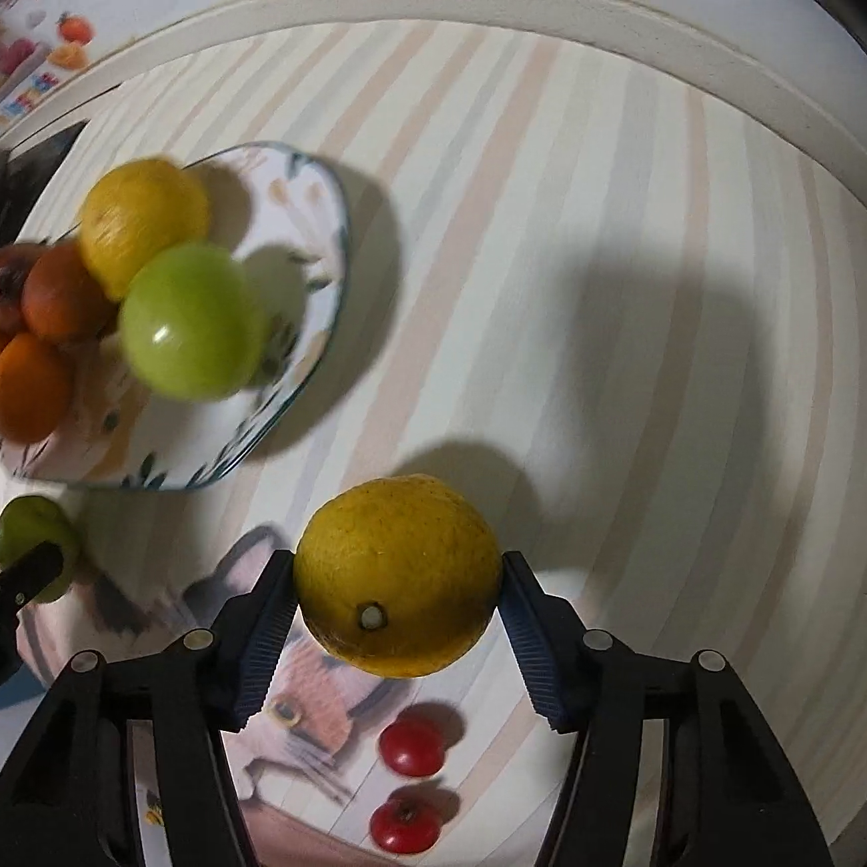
Scanning the photo from the right edge inward, does the green apple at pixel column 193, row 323 show up later than the lemon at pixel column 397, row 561?
(A) yes
(B) no
(A) yes
Someone faces the lens and wants the lemon. Starting from the green apple, which way should they reach, their right or left?
(A) right
(B) left
(B) left
Suppose the gripper picks items starting from the bottom of the frame and working up. Which of the lemon or the green apple does it pick first?
(A) the lemon
(B) the green apple
(A) the lemon
